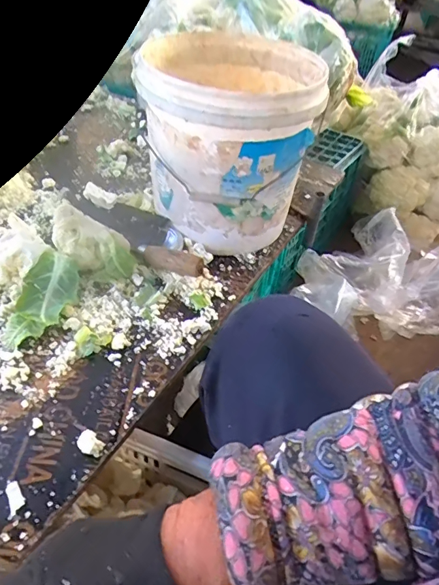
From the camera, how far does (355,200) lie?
1.34 m

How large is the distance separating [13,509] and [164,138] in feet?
1.54

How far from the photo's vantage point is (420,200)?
1.24 m

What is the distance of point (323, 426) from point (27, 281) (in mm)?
468

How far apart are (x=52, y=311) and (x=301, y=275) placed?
2.235ft

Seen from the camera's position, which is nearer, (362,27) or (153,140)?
(153,140)

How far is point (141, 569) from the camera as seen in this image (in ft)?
0.87

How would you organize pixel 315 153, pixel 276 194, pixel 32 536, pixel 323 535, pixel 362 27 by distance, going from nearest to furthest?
pixel 323 535 < pixel 32 536 < pixel 276 194 < pixel 315 153 < pixel 362 27

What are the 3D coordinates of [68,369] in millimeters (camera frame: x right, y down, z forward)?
(-180, 92, 550)

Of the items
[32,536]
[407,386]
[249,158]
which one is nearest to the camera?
[407,386]

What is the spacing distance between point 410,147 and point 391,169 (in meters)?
0.08

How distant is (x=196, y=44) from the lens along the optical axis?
2.347 ft

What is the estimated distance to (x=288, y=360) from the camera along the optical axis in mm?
428

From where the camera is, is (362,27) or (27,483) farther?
(362,27)

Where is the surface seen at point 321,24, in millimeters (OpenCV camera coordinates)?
(185, -489, 841)

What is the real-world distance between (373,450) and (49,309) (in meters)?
0.45

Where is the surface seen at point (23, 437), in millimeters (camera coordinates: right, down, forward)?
(-207, 153, 487)

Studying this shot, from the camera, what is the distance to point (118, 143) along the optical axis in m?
0.91

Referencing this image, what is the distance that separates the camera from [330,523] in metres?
0.27

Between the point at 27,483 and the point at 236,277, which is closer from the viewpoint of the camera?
the point at 27,483

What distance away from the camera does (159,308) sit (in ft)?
2.07

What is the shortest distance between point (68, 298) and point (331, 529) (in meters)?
0.47

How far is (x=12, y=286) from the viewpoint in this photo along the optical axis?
0.63 meters
